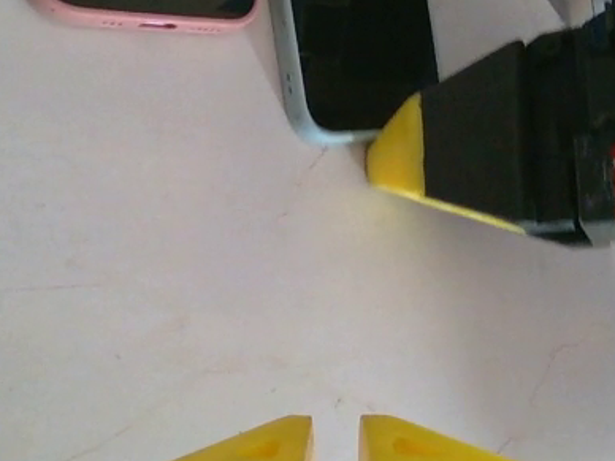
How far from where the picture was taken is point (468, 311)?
269mm

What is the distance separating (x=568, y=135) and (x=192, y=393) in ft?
0.457

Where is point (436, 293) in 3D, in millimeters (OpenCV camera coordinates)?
(54, 26, 258)

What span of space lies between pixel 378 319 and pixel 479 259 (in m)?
0.066

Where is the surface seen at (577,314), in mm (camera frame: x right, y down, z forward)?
(140, 44, 319)

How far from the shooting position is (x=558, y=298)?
31.0cm

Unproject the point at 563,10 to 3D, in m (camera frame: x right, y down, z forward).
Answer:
(0.090, -0.077, 0.213)

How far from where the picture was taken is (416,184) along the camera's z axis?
209mm

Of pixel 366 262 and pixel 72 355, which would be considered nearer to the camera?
pixel 72 355

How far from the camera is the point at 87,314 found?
0.175 m

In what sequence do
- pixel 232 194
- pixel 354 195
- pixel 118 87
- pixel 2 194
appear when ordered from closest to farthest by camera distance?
pixel 2 194 → pixel 118 87 → pixel 232 194 → pixel 354 195

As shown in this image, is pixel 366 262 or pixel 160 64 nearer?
pixel 160 64

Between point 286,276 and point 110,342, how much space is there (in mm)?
63

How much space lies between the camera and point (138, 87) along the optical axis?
18.9cm

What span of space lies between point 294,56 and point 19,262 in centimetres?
11.1

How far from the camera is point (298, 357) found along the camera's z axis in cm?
21.6

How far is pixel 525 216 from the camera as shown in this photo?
0.187 m

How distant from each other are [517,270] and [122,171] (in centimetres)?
19.0

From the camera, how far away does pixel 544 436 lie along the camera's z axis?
0.967 feet

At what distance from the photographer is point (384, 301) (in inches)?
9.47

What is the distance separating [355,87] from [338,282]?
0.236 ft

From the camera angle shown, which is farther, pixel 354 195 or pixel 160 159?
pixel 354 195

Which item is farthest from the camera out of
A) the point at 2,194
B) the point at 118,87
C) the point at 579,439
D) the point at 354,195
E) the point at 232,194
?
the point at 579,439
